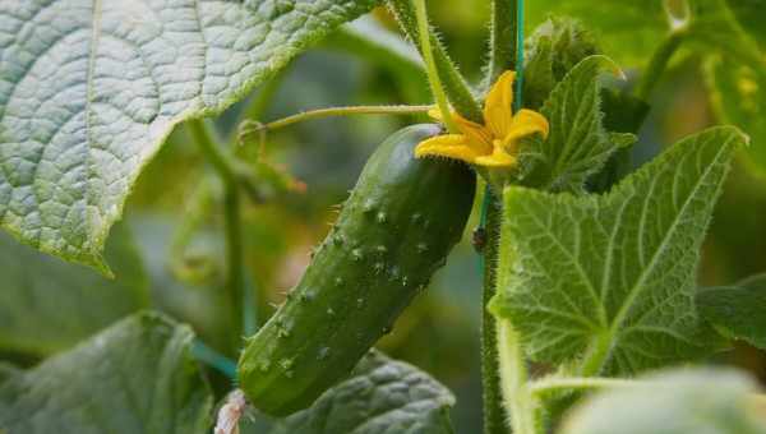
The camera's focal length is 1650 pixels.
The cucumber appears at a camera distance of 0.51 m.
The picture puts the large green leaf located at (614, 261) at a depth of 0.48 m.
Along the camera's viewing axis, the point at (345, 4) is 0.52 m out.
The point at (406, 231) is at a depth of 0.51 m.
